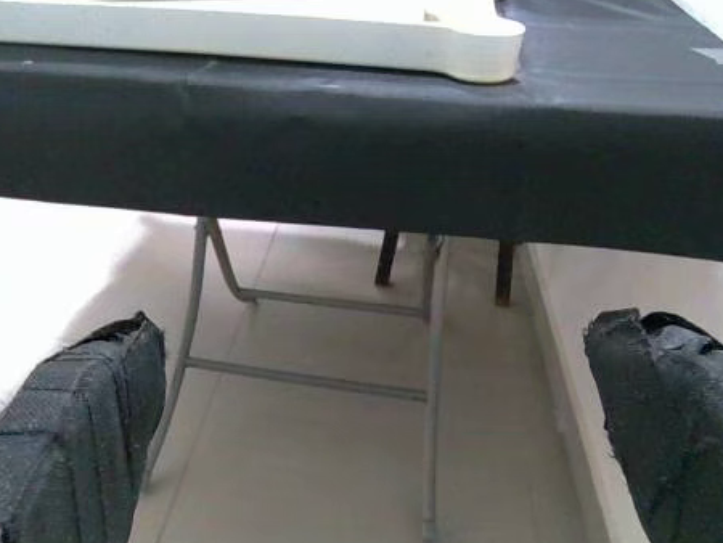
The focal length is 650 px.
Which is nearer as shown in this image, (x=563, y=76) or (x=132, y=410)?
(x=132, y=410)

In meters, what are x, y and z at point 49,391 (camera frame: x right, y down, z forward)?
(-0.037, 0.014, 0.075)

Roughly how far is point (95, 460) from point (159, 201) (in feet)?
1.540

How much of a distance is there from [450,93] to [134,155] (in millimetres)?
249

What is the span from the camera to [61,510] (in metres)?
0.067

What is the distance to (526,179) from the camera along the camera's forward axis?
46.5cm

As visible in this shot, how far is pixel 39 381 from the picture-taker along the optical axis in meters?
0.077

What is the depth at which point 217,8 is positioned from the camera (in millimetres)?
532

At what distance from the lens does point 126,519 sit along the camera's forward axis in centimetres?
8.5

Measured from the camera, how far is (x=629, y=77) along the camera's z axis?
50.6 cm

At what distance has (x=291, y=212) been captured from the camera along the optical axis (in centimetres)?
50.3

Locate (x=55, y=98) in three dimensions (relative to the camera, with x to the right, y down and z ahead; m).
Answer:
(-0.243, -0.137, 0.502)

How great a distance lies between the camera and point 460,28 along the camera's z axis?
0.484 m

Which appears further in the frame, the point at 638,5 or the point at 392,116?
the point at 638,5

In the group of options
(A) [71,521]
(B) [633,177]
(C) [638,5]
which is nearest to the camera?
(A) [71,521]

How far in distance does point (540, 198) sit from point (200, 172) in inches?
10.06

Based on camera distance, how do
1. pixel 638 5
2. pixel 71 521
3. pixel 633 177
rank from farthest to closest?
pixel 638 5 > pixel 633 177 > pixel 71 521

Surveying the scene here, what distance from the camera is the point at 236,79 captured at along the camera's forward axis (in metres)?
0.492

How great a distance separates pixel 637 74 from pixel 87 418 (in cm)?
53.1

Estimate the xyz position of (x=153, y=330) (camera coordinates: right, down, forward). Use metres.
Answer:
(-0.032, 0.009, 0.099)

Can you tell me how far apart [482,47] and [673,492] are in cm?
44.0

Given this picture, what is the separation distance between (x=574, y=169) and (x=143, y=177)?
0.325 m

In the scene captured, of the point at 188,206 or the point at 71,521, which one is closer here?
the point at 71,521
